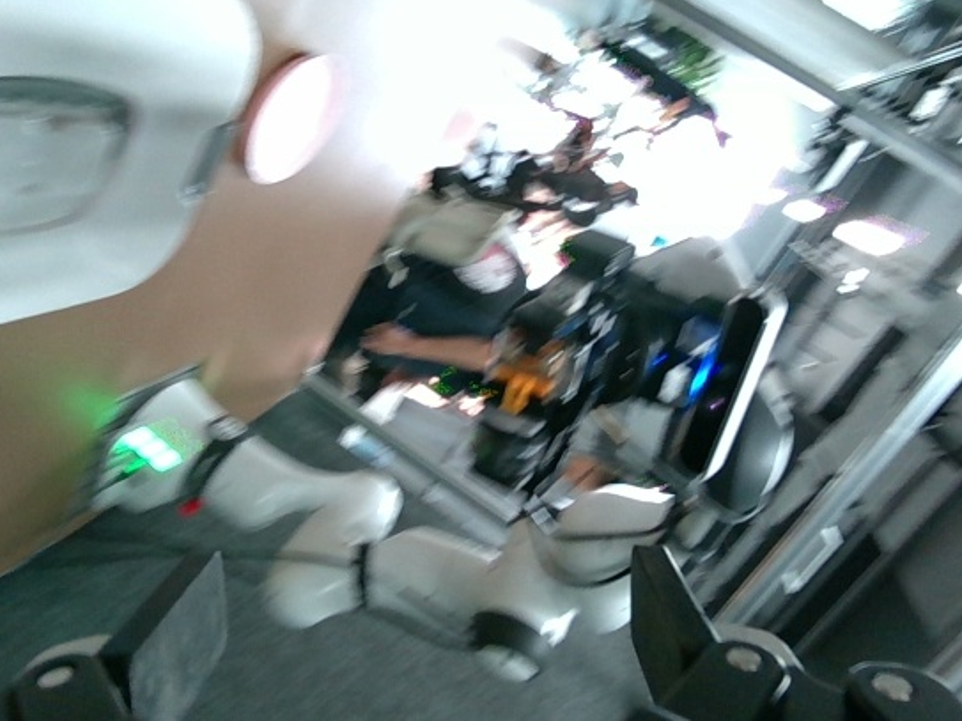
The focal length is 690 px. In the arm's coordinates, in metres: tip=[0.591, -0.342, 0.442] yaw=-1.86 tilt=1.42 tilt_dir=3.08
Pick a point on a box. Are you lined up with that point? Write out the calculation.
Box: pixel (9, 170)
Spot straight below the gripper: left of the image
Error right in the image ≈ 0.011 m
Error up in the image ≈ -0.179 m
Image right, in the arm's axes = (cos(yaw), sin(yaw)) = (cos(-1.86), sin(-1.86)) = (-0.285, -0.958)
Image up, in the arm's axes = (-sin(yaw), cos(yaw)) = (0.958, -0.285)
Move = error right * image right + error up * image up = 0.011 * (-0.285, -0.958) + (-0.179) * (0.958, -0.285) = (-0.175, 0.040) m
New position = tip + move = (0.591, -0.342) + (-0.175, 0.040) = (0.416, -0.302) m
Distance to move = sqrt((-0.175)^2 + 0.040^2) = 0.180 m
Lined up (within 0.02 m)? 0.180 >= 0.02, so no
